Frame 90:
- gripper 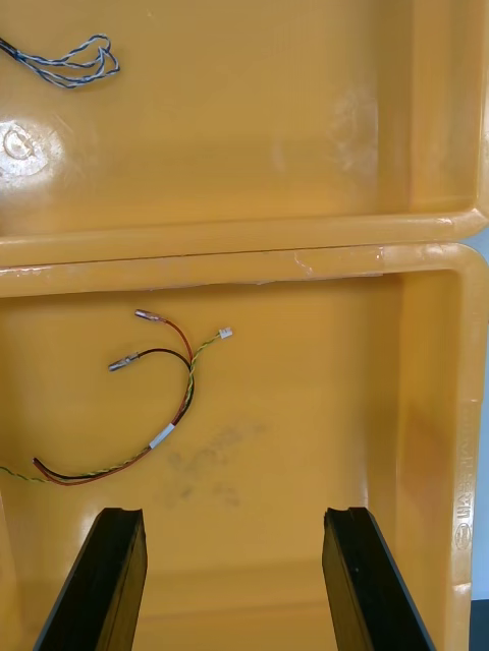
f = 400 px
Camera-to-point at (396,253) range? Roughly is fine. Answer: 21 cm
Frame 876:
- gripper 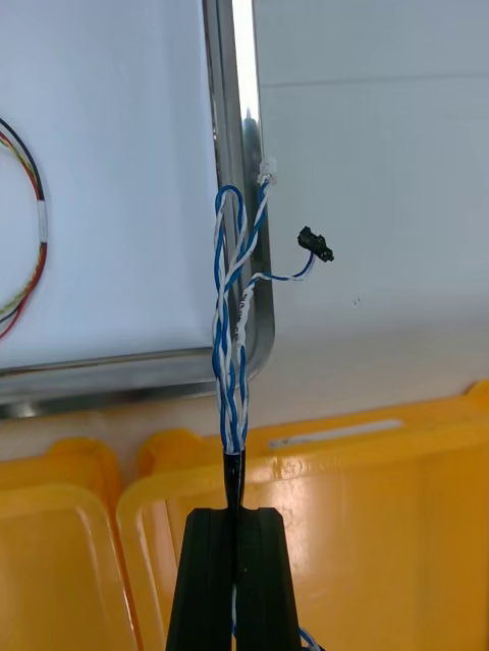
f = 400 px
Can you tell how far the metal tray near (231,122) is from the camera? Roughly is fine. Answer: 23 cm
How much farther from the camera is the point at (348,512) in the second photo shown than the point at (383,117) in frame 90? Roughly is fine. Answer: 5 cm
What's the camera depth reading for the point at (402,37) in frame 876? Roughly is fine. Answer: 24 cm
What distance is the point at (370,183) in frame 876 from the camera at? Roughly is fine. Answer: 26 cm
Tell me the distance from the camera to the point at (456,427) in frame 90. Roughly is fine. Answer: 24 cm
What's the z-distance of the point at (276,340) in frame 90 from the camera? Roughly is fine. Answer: 29 cm
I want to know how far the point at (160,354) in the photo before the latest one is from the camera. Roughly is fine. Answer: 28 cm
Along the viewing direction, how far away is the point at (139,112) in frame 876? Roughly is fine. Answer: 23 cm
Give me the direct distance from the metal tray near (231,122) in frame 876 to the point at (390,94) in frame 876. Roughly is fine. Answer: 11 cm
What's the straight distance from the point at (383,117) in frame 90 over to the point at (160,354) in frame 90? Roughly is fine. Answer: 22 cm
